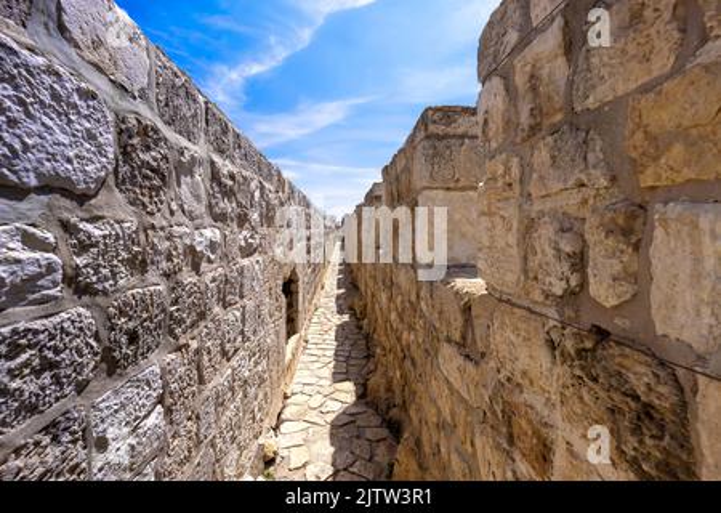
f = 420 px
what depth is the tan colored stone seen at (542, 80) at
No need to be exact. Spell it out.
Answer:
one hundred sixty-one centimetres
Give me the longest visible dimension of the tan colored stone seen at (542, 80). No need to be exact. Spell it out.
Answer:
forty-seven centimetres
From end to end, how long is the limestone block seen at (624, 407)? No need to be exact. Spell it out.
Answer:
sixty-four centimetres
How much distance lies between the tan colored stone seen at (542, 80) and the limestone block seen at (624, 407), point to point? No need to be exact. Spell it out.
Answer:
one hundred twenty centimetres
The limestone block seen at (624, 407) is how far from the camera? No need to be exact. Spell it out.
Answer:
one hundred thirty-three centimetres
